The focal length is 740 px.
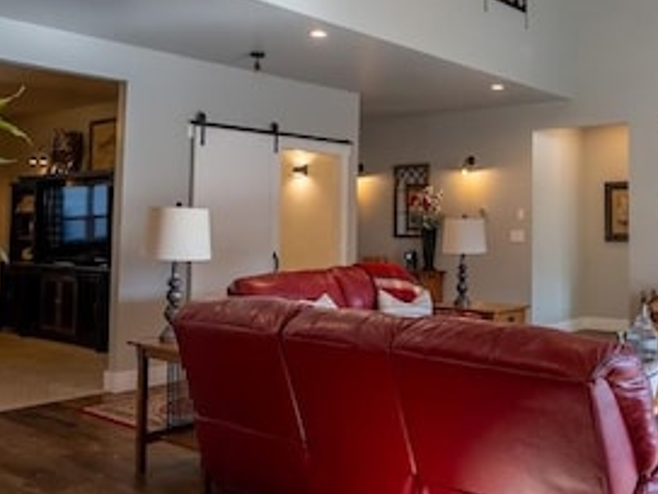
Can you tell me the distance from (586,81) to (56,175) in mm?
5659

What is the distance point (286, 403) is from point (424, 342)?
79 cm

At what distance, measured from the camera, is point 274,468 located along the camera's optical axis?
3.06 meters

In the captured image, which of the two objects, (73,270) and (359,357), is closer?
(359,357)

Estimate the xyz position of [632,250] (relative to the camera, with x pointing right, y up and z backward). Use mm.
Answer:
(3035, -53, -6967)

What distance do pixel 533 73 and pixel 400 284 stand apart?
271 centimetres

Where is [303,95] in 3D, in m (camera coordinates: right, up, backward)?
(-0.20, 1.41, -6.98)

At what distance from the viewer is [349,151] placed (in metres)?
7.37

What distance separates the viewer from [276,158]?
6.81 meters

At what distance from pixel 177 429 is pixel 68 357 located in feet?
11.2

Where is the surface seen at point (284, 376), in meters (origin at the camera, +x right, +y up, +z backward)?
(-0.14, -0.46, -2.82)

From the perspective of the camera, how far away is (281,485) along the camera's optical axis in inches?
120

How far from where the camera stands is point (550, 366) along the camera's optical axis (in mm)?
1941

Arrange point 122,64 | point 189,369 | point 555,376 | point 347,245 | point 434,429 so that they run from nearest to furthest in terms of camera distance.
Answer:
1. point 555,376
2. point 434,429
3. point 189,369
4. point 122,64
5. point 347,245

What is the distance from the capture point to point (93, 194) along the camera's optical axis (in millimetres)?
8100

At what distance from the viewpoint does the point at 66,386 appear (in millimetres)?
6189

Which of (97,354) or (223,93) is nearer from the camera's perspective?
(223,93)

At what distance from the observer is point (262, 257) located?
22.2 ft

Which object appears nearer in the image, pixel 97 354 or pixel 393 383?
pixel 393 383

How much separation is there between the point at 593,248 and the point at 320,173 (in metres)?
3.31

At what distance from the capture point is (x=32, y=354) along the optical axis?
305 inches

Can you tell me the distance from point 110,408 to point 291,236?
10.8ft

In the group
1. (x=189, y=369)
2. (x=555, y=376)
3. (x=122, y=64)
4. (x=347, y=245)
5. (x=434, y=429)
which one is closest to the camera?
(x=555, y=376)
